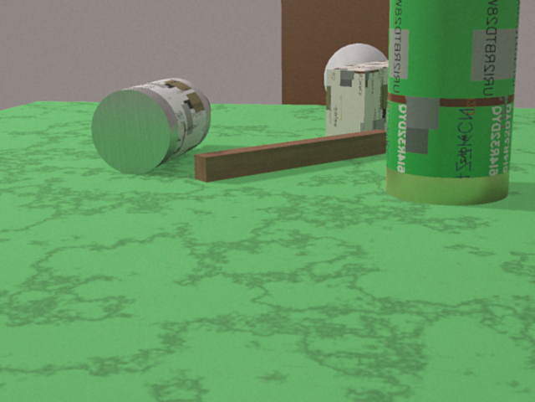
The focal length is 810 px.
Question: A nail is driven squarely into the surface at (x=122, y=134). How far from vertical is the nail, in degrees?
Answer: 90°

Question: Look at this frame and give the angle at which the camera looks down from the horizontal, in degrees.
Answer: 14°

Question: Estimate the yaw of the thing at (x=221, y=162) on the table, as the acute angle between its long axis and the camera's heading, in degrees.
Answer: 54°

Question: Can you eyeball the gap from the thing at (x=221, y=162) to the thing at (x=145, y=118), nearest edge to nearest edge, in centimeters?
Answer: 2.0 cm

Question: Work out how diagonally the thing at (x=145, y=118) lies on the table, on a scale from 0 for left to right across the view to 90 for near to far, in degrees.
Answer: 75°

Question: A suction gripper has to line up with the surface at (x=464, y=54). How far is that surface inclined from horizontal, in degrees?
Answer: 90°

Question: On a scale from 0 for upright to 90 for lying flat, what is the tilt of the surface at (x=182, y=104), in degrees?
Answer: 32°

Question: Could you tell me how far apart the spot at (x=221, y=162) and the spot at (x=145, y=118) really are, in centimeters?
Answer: 5.7 cm

